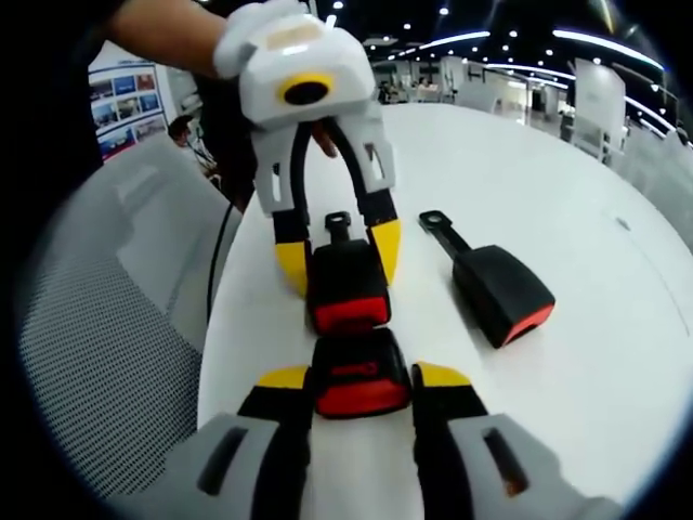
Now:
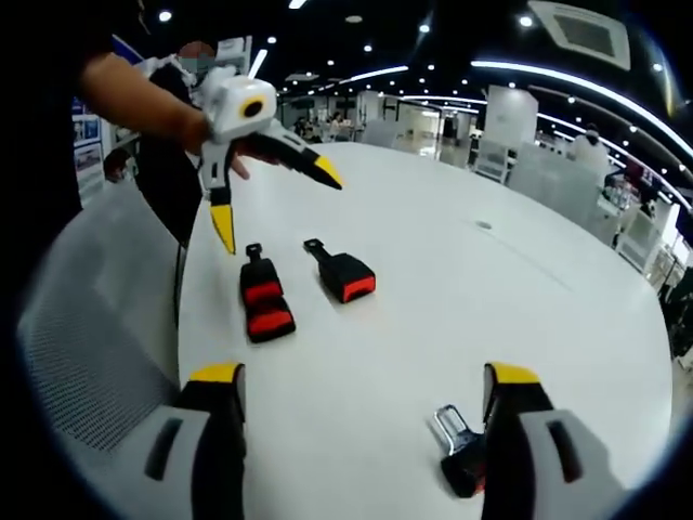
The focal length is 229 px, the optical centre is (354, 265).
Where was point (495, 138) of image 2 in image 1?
[588, 117]
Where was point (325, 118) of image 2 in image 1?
[410, 83]
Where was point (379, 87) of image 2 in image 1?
[462, 53]
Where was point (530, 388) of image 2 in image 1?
on the gripper
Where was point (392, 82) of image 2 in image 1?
[475, 49]
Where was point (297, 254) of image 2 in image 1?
[411, 234]
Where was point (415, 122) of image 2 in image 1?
[502, 92]
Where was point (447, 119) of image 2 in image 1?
[535, 92]
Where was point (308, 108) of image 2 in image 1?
[390, 73]
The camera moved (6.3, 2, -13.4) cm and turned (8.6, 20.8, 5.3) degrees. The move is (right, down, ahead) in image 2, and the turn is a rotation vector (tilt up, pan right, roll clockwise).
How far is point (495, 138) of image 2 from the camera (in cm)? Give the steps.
Same point in image 1: (588, 117)
Lens distortion: too large to triangulate
Depth ~ 353.5 cm
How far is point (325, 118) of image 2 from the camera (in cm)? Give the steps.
Same point in image 1: (410, 83)
Lens distortion: too large to triangulate
Depth ~ 538.7 cm
